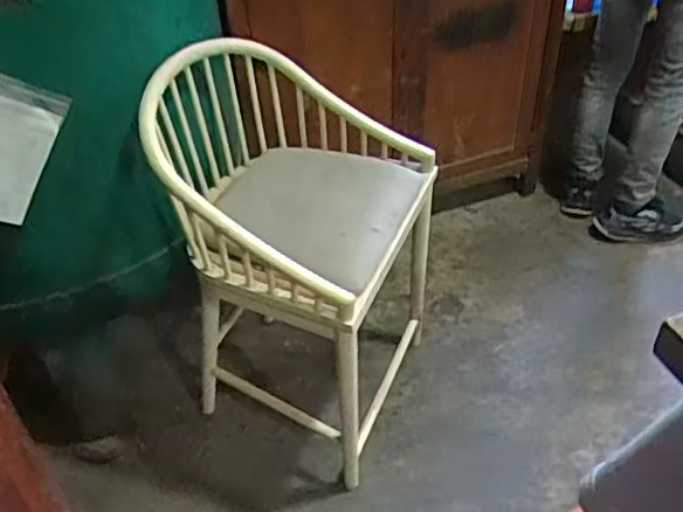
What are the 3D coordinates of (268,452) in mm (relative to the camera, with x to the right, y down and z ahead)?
(-170, 459, 1636)

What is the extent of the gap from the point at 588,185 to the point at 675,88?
15.02 inches

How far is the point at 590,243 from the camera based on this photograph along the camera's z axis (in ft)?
7.007

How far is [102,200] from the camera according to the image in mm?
1466

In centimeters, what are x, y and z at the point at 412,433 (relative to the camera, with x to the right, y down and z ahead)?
(17.0, 42.5, 168.6)

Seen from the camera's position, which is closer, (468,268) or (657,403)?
(657,403)

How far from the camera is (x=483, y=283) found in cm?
204.6

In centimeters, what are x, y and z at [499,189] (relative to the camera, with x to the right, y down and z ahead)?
(56.2, -23.4, 249.4)

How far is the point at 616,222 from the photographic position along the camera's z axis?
2.078 metres

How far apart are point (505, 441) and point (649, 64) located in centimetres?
118.6

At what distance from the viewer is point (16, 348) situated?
1.579 m

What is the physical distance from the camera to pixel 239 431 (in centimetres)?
167.4

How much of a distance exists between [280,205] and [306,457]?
58.1 cm

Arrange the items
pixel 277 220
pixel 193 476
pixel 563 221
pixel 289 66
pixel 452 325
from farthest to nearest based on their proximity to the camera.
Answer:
pixel 563 221, pixel 452 325, pixel 193 476, pixel 277 220, pixel 289 66

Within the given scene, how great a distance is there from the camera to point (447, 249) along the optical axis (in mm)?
2149

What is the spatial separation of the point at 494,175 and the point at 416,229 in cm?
89.0

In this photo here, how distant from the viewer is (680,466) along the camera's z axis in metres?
0.343

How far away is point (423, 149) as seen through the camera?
146.0cm

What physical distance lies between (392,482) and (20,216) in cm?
96.7

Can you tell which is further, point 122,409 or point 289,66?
point 122,409

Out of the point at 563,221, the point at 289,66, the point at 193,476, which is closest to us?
the point at 289,66

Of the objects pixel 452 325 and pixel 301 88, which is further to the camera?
pixel 452 325

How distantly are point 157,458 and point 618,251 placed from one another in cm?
143.8
